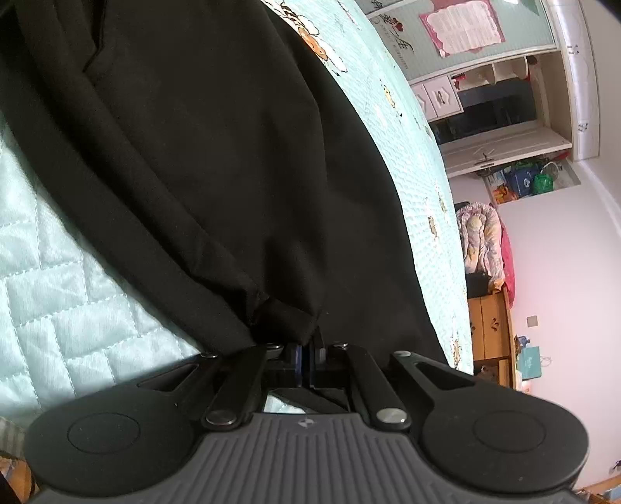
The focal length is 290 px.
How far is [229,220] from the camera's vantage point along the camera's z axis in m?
0.134

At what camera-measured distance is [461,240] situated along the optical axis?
168.9 cm

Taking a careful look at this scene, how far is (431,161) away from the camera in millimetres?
1026

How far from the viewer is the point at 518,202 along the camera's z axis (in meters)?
2.231

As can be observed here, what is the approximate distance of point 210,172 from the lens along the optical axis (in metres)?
0.128

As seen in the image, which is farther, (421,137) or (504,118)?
(504,118)

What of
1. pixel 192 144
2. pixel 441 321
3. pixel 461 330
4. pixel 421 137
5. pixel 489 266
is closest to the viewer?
pixel 192 144

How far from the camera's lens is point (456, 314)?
753 millimetres

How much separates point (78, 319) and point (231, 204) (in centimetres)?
8.8

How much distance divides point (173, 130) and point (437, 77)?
100.96 inches

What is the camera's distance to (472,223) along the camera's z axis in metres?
1.712

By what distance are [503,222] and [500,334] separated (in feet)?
4.613

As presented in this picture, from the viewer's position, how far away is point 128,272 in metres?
0.095

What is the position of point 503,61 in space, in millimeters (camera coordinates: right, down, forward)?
(1639, -1685, 1510)

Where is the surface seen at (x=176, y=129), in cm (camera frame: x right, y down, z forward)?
(-6.0, -6.2, 11.4)

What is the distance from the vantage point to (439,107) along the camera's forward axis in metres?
2.079

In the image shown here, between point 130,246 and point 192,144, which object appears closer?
point 130,246

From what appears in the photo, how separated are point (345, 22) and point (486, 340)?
65.65 inches

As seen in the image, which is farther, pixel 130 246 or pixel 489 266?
pixel 489 266

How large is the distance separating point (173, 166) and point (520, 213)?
297.5cm

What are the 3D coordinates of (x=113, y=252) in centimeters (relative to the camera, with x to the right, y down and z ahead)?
(-7.1, -0.4, 9.0)

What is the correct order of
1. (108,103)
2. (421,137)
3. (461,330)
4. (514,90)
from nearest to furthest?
(108,103)
(461,330)
(421,137)
(514,90)

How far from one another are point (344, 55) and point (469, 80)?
8.439 feet
